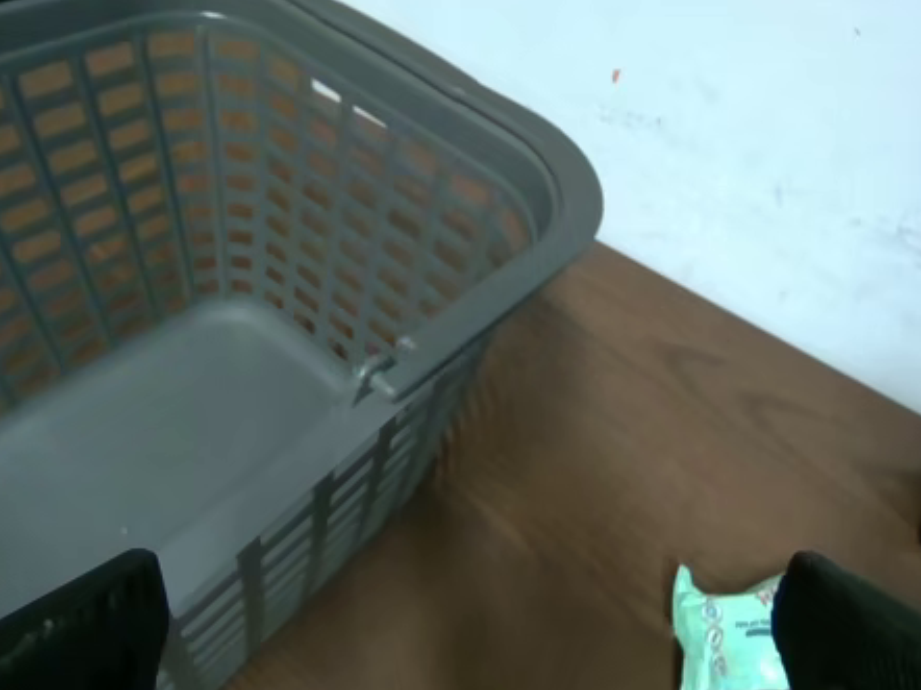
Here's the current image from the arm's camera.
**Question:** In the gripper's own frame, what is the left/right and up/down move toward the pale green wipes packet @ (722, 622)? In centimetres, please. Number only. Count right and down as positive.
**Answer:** [16.5, 27.4]

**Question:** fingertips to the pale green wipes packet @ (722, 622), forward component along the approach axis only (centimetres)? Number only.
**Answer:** 24.1

